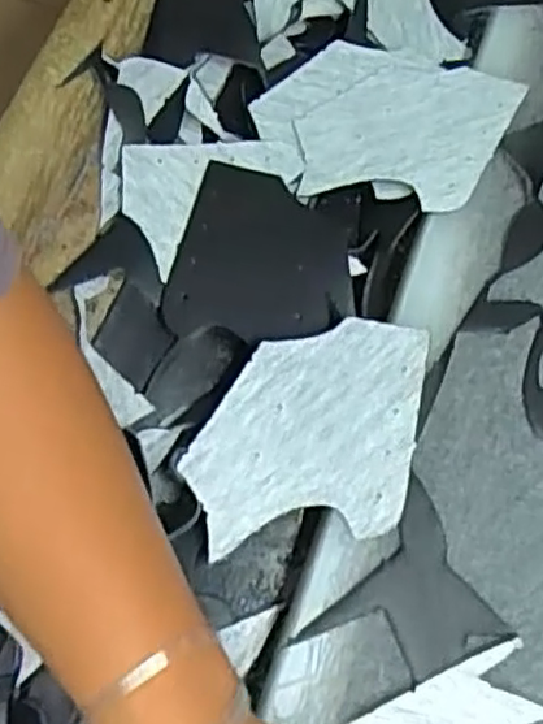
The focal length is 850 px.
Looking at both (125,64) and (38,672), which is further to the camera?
(125,64)

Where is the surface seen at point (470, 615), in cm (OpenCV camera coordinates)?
(9.0, 11.3, 40.8)

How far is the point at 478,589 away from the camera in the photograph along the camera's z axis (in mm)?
412

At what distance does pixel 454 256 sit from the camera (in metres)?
0.466

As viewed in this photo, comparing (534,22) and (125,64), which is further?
(534,22)

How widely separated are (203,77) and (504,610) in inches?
12.79

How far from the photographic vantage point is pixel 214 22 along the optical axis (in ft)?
1.605

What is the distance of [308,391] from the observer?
0.427 metres

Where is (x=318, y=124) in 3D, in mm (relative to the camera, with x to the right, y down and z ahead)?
(27, -139, 486)

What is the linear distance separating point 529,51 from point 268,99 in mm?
168

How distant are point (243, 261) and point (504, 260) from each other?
0.142 meters

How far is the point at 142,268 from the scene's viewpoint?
0.452 meters

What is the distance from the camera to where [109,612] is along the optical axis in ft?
1.042

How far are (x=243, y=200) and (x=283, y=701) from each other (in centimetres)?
25.0

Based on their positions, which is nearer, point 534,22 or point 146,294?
point 146,294

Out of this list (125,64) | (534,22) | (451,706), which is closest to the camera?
(451,706)

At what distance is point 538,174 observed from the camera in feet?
1.597

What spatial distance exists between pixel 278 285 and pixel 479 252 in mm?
112

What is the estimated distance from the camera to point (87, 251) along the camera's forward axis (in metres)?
0.455

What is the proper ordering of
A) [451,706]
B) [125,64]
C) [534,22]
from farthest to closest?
1. [534,22]
2. [125,64]
3. [451,706]

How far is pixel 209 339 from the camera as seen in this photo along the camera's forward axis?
46.1cm

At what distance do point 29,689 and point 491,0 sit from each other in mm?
470

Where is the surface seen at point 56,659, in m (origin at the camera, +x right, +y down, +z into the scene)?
(-0.079, 0.107, 0.320)
